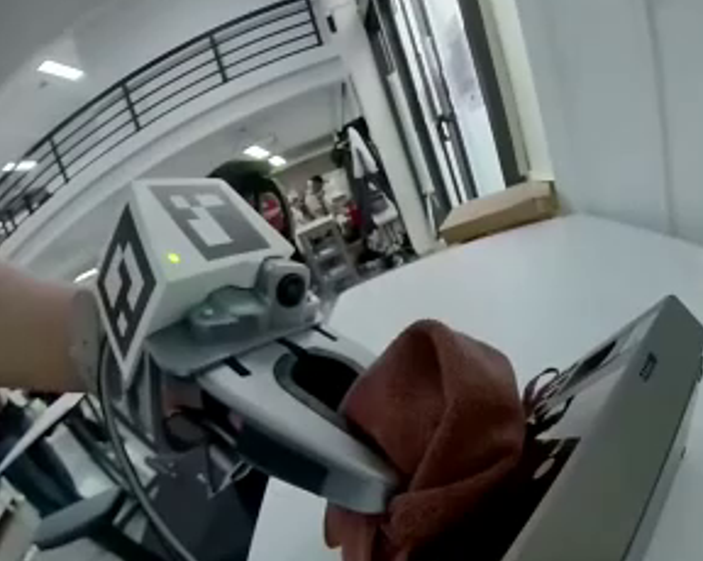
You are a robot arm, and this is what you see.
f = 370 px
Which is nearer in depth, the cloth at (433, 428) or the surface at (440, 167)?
cloth at (433, 428)
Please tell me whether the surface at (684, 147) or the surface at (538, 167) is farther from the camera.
surface at (538, 167)
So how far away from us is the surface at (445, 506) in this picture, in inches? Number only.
4.4
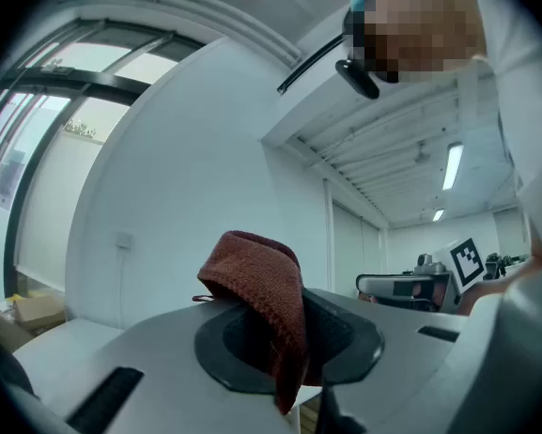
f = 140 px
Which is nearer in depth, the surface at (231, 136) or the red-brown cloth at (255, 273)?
red-brown cloth at (255, 273)
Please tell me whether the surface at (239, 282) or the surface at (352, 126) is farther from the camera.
surface at (352, 126)
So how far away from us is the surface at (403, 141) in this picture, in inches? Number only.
47.9
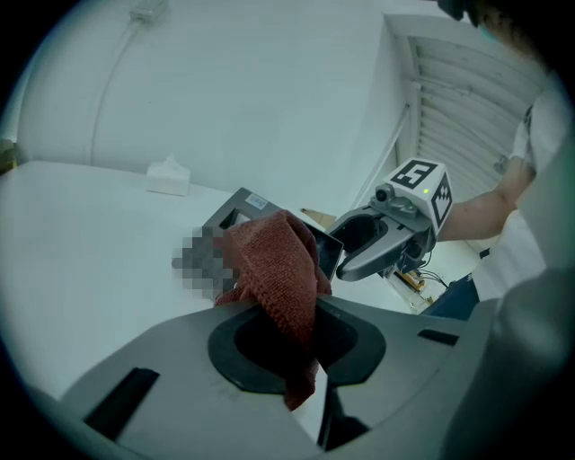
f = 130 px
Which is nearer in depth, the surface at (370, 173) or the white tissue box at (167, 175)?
white tissue box at (167, 175)
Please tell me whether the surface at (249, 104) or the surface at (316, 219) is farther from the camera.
surface at (316, 219)
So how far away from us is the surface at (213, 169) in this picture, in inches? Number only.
17.7
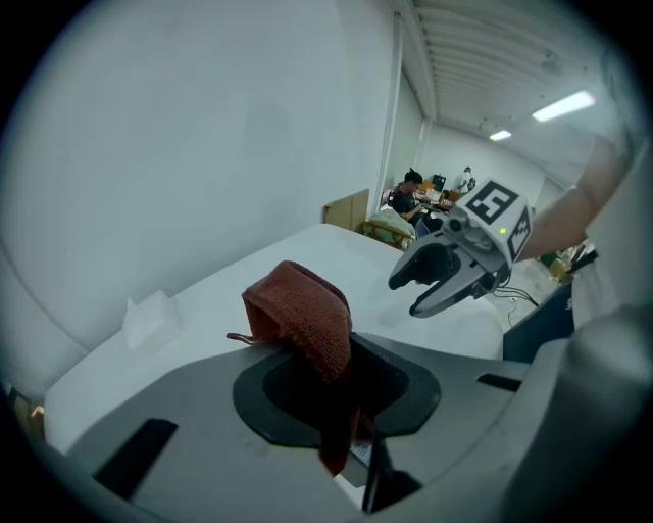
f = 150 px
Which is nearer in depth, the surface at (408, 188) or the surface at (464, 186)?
surface at (408, 188)
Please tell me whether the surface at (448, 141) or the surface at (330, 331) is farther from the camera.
surface at (448, 141)
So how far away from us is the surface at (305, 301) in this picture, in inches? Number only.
3.8
